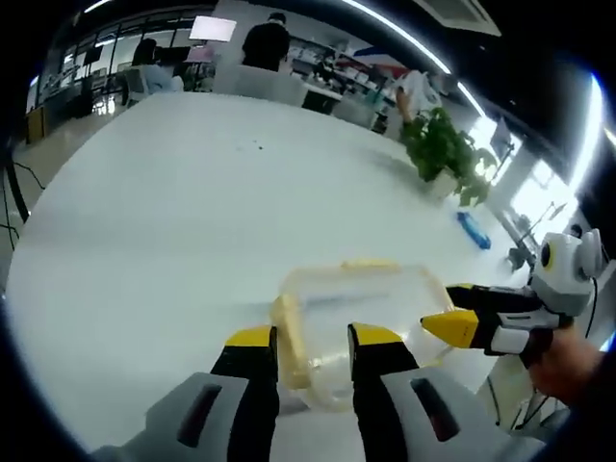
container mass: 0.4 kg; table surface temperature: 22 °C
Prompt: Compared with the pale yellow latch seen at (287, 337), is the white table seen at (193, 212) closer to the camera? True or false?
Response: false

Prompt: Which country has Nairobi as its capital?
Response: Kenya

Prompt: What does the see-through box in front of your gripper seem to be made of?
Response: It seems to be made of clear plastic.

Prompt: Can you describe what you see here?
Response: A gripper with yellow-tipped fingers reaches toward a clear container with pale yellow edges on a white table, with another gripper at the right, a plant, and people in an office-like room behind.

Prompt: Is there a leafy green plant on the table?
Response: Yes, there is a leafy green plant on the right side of the table.

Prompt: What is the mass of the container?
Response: The container's mass is 0.4 kg.

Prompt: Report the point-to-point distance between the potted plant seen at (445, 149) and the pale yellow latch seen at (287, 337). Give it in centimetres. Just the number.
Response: 64.8

